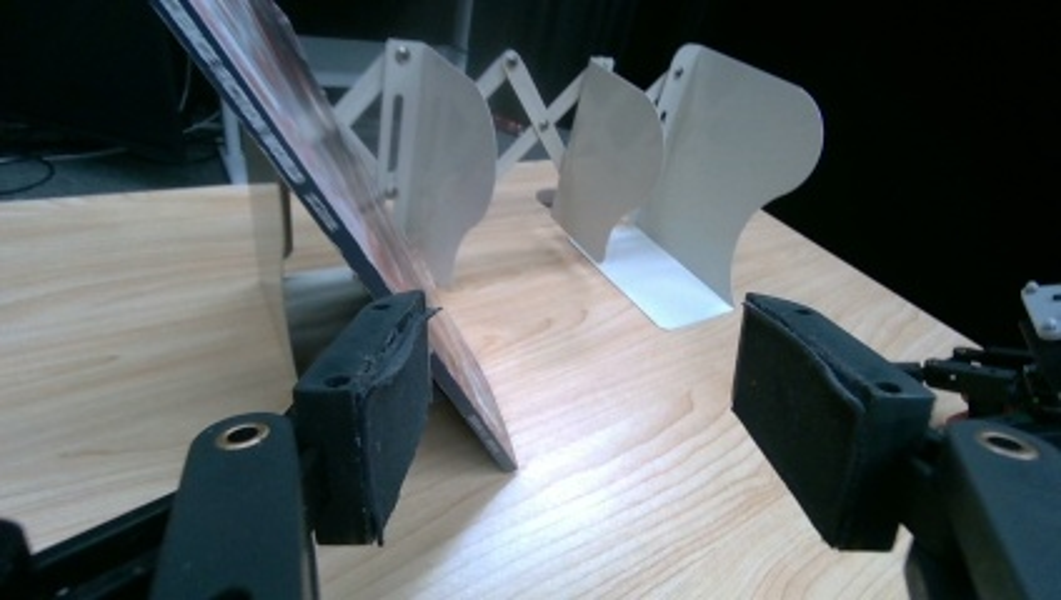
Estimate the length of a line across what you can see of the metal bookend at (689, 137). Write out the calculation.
Real size ≈ 19.0 cm
Endpoints: (609, 275), (734, 62)
Apparent size = sqrt((734 - 609)^2 + (275 - 62)^2) = 247 px
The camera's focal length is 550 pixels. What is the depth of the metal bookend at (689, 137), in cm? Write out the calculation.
Depth = focal length * real size / apparent size = 550 * 19.0 / 247 = 42.3 cm
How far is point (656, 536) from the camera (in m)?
0.272
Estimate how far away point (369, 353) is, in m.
0.077
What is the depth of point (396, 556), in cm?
23.6
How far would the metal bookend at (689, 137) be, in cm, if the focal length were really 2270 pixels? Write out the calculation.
Depth = focal length * real size / apparent size = 2270 * 19.0 / 247 = 174.6 cm
